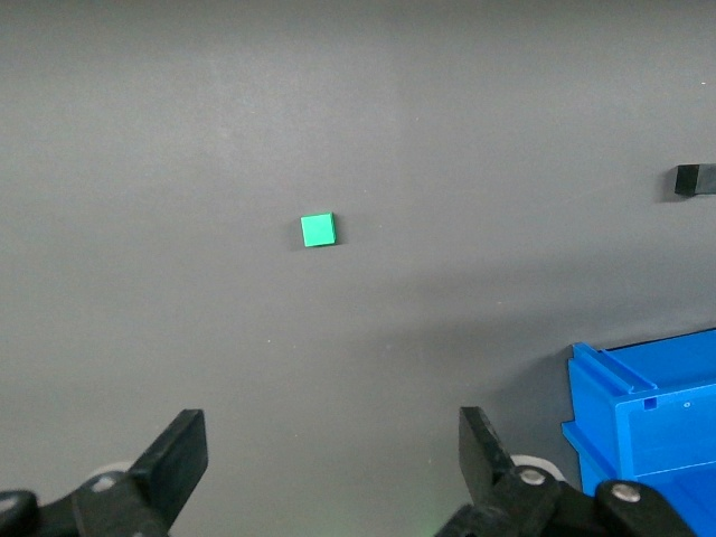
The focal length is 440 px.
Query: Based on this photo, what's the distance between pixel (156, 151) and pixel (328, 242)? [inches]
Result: 9.3 inches
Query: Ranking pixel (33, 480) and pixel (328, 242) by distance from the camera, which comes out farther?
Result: Pixel (33, 480)
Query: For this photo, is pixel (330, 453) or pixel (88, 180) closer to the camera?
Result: Pixel (88, 180)
